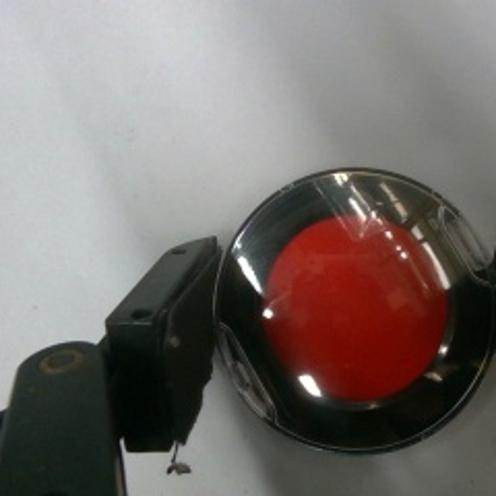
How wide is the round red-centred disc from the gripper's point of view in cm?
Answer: 3.2cm
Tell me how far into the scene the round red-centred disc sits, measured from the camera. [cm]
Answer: 8.3cm
